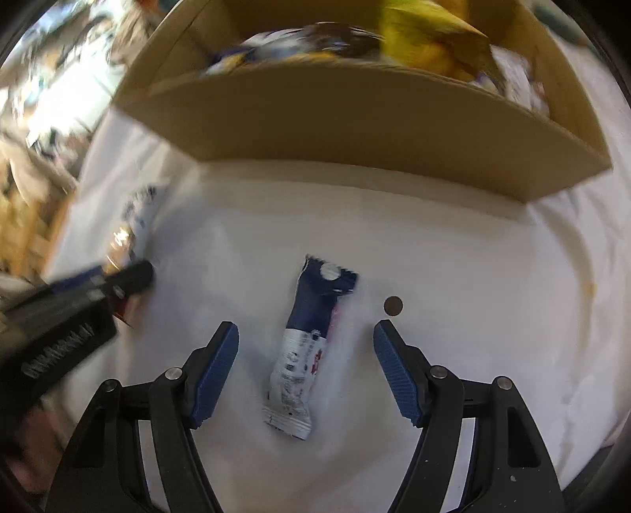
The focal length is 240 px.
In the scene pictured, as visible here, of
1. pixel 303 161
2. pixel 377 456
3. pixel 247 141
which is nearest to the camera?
pixel 377 456

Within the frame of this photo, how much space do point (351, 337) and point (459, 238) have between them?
83 mm

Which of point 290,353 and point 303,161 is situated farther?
point 303,161

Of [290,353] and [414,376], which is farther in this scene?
[290,353]

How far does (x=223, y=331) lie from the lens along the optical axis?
9.9 cm

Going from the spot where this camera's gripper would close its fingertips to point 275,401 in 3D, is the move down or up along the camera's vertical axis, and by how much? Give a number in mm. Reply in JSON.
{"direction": "down", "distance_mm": 29}

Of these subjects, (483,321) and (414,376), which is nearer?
(414,376)

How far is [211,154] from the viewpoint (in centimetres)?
14.8

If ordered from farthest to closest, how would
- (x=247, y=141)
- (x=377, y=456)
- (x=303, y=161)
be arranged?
(x=303, y=161) > (x=247, y=141) > (x=377, y=456)

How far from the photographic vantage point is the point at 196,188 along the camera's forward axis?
160 millimetres

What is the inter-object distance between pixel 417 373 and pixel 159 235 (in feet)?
0.586

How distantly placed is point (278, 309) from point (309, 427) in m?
0.063

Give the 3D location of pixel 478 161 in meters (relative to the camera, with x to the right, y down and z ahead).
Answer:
(0.086, -0.050, 0.090)

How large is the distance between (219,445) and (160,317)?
9.0 cm

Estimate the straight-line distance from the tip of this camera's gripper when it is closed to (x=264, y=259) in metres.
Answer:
0.045

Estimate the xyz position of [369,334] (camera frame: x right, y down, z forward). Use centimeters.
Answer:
(3.2, 3.6, 11.5)

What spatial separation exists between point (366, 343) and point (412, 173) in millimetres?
101

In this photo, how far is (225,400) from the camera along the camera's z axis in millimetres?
116

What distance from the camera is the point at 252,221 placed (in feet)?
0.473

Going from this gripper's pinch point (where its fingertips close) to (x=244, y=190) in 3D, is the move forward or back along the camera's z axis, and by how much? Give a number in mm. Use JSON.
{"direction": "forward", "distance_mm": 22}

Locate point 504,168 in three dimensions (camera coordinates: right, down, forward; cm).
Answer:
(10.2, -4.8, 8.6)

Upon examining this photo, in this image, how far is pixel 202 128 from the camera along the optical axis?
0.110m

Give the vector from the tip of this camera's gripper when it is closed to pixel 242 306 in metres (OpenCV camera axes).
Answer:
(-0.036, -0.012, 0.001)

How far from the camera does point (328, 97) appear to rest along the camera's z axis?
75mm

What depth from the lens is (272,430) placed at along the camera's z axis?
0.346ft

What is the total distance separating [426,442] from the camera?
0.044 metres

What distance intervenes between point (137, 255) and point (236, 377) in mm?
94
